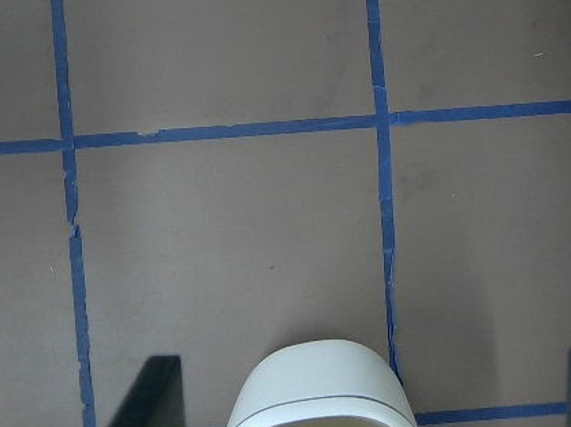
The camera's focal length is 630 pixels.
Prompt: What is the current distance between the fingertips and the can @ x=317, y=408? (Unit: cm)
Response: ~24.0 cm.

